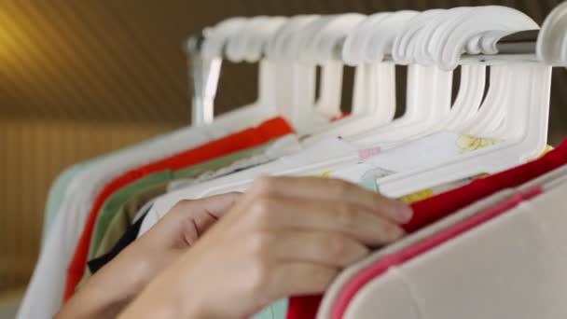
Say how far the light blue garment @ (67, 180) is from the clothing rack @ (210, 69).
A. 0.26 m
B. 0.44 m
A. 0.26 m
Say the depth of the green garment @ (152, 187).
A. 2.52 m
B. 1.34 m
B. 1.34 m
Depth estimate for the hanging garment @ (162, 164), please.
A. 3.08 m
B. 1.42 m
C. 6.67 m
B. 1.42 m
